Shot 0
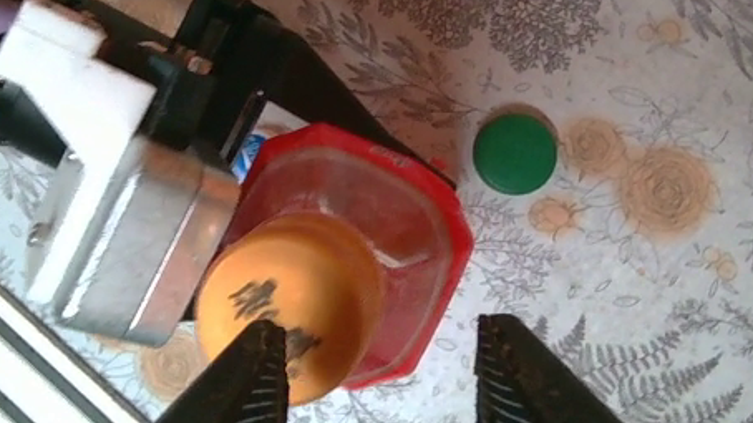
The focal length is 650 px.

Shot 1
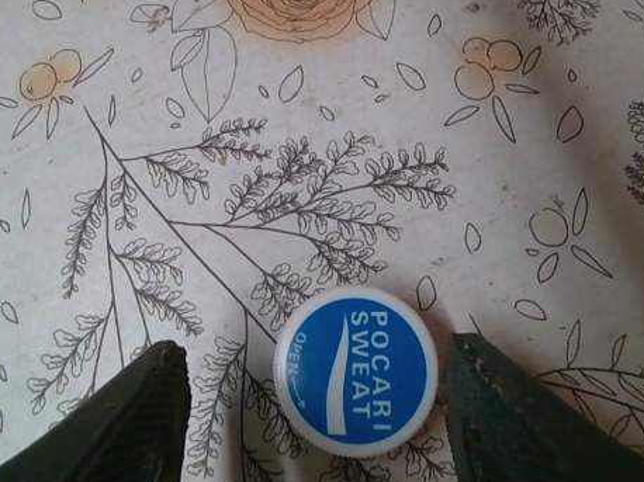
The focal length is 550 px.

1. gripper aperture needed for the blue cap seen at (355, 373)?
29 mm
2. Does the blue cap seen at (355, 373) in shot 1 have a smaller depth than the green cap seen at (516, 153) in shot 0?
Yes
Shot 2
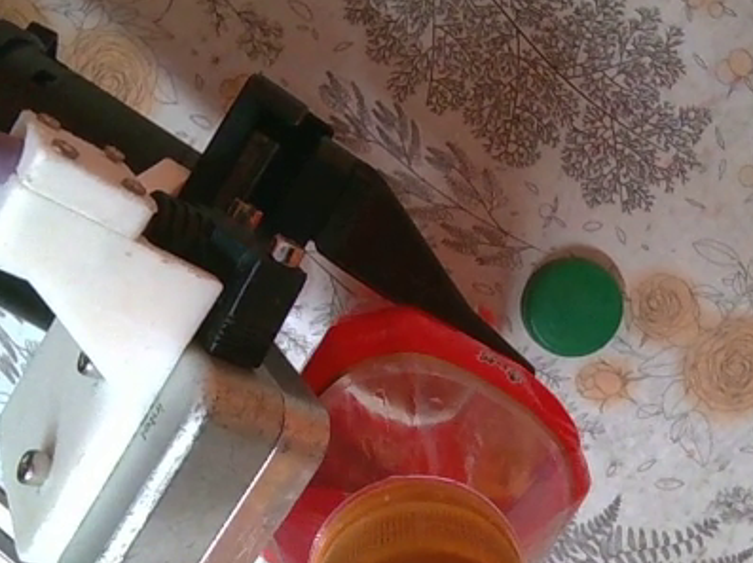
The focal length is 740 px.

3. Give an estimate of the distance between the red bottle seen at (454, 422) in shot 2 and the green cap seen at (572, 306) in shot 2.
178 mm
